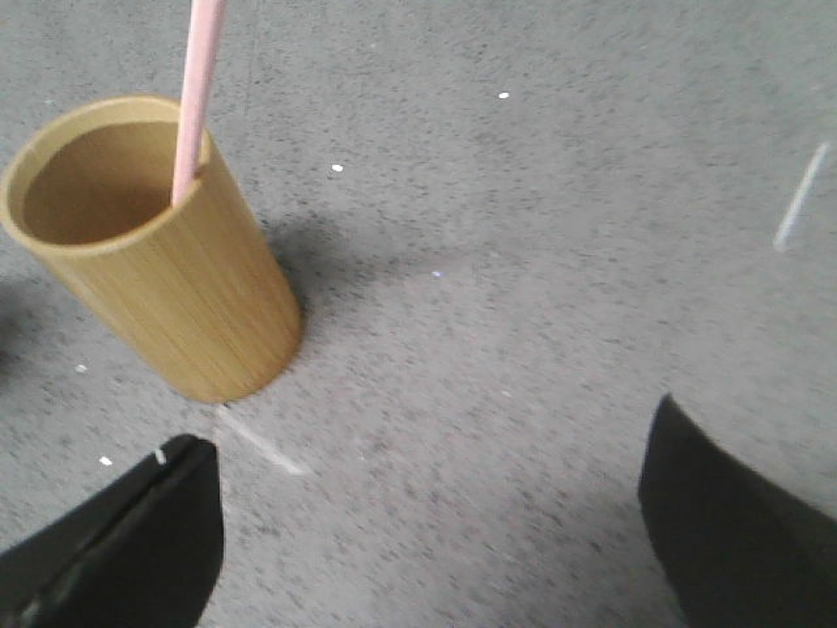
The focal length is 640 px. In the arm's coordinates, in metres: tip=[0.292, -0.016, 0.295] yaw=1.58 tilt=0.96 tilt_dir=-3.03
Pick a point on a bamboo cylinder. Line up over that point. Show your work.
Bamboo cylinder: at (185, 278)
Where the gripper would land: (498, 623)
Offset right in the image ≈ -0.106 m
Offset up in the image ≈ 0.110 m
Image right, in the arm's axes = (cos(yaw), sin(yaw)) = (cos(1.58), sin(1.58)) = (-0.009, 1.000)
Image up, in the arm's axes = (-sin(yaw), cos(yaw)) = (-1.000, -0.009)
Move = offset right × image right + offset up × image up = -0.106 × (-0.009, 1.000) + 0.110 × (-1.000, -0.009) = (-0.109, -0.107) m
New position = tip + move = (0.292, -0.016) + (-0.109, -0.107) = (0.183, -0.123) m
Distance to move = √((-0.109)² + (-0.107)²) = 0.153 m
Lined up already (within 0.02 m)? 0.153 ≥ 0.02, so no
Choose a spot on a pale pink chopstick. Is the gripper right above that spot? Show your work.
Pale pink chopstick: at (199, 68)
Where the gripper would land: (498, 623)
Offset right in the image ≈ -0.066 m
Offset up in the image ≈ 0.126 m
Image right, in the arm's axes = (cos(yaw), sin(yaw)) = (cos(1.58), sin(1.58)) = (-0.009, 1.000)
Image up, in the arm's axes = (-sin(yaw), cos(yaw)) = (-1.000, -0.009)
Move = offset right × image right + offset up × image up = -0.066 × (-0.009, 1.000) + 0.126 × (-1.000, -0.009) = (-0.125, -0.067) m
New position = tip + move = (0.292, -0.016) + (-0.125, -0.067) = (0.167, -0.083) m
Distance to move = √((-0.125)² + (-0.067)²) = 0.142 m
Lined up (within 0.02 m)? 0.142 ≥ 0.02, so no
